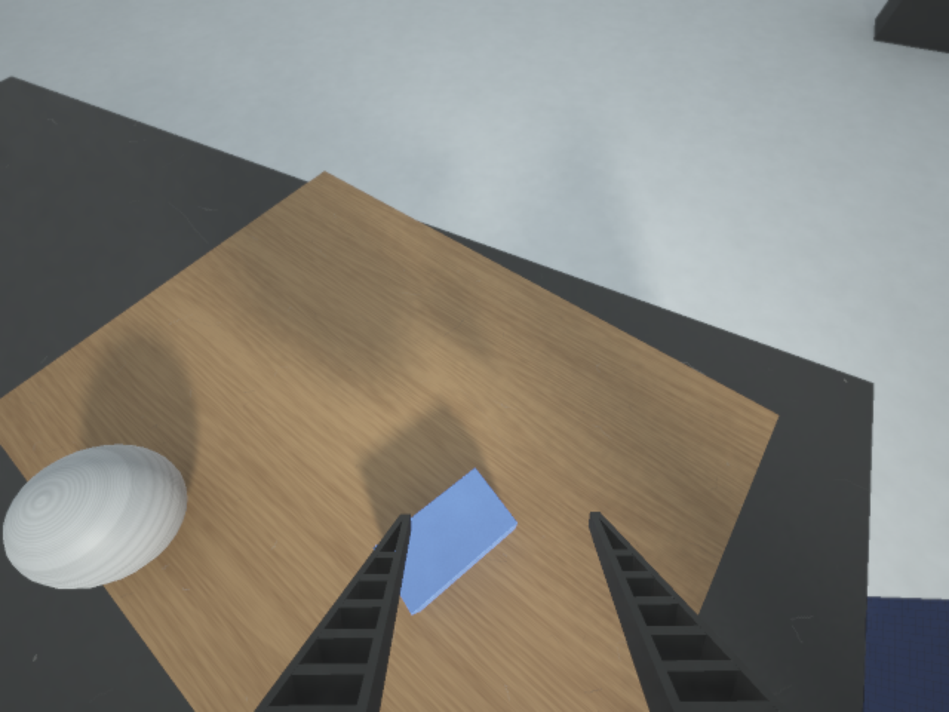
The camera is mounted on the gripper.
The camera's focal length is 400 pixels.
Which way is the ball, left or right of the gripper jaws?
I'm going with left.
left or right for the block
I'd say left.
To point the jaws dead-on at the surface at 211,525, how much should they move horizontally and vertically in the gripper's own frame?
The offset is 16.1 cm to the left and 4.8 cm down.
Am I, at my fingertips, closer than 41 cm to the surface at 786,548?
Yes.
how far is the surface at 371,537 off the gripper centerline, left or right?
6.8 cm to the left, roughly.
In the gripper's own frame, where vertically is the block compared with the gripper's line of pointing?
Looks like 2.9 cm down.
